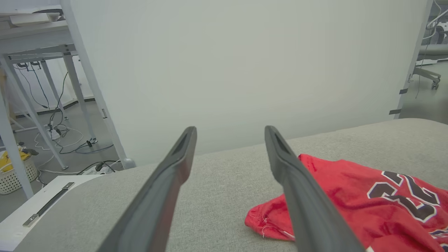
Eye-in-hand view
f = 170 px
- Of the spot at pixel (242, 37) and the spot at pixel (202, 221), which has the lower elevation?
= spot at pixel (202, 221)
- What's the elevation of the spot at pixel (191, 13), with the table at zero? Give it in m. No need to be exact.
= 0.35
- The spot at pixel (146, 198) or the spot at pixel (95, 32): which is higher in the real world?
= spot at pixel (95, 32)
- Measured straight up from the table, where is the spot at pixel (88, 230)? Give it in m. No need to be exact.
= 0.00
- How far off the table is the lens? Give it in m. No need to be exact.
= 0.24
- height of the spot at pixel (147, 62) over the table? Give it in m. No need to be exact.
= 0.24
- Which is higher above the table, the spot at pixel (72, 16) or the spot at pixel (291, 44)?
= spot at pixel (72, 16)
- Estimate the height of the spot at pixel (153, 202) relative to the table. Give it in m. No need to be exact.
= 0.19
